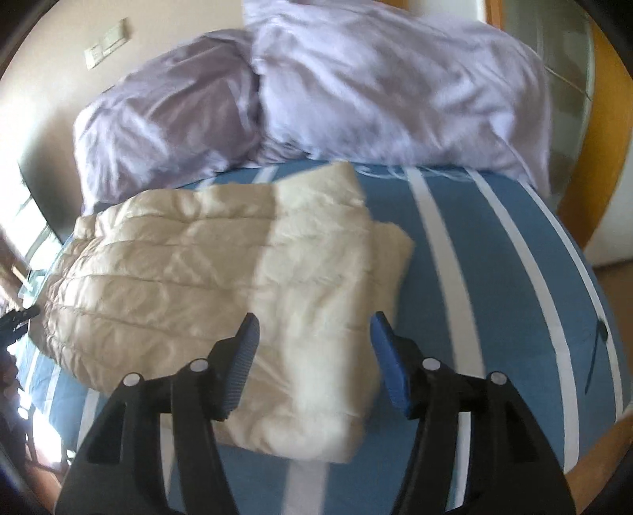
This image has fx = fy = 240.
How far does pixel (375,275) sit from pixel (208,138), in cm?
39.3cm.
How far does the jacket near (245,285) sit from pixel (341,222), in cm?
9.8cm.
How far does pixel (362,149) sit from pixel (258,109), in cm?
20.7cm.
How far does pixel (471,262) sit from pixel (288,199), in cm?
21.4cm.
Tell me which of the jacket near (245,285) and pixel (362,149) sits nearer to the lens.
The jacket near (245,285).
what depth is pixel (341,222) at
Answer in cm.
20.7cm.
